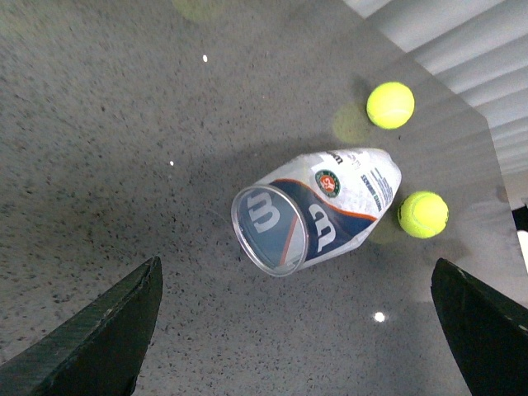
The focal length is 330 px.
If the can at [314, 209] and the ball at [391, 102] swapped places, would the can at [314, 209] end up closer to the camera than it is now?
no
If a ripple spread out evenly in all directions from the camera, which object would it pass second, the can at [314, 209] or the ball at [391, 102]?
the ball
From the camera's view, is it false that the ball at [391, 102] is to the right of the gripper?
no
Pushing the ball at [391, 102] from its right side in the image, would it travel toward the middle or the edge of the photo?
the middle
